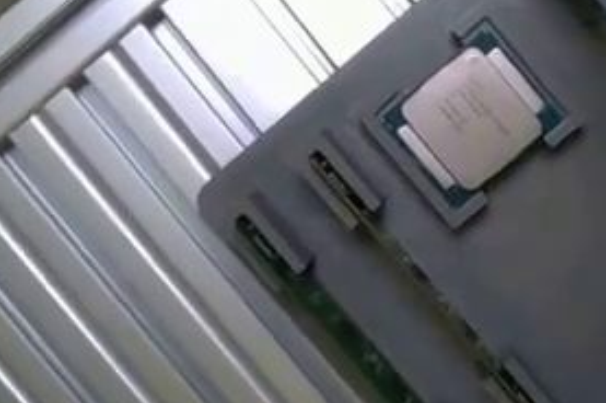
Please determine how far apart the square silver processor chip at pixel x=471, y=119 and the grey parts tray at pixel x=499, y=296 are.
0.071 m
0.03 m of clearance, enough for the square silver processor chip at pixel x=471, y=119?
no
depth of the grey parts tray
0.338 m
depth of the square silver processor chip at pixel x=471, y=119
0.318 m
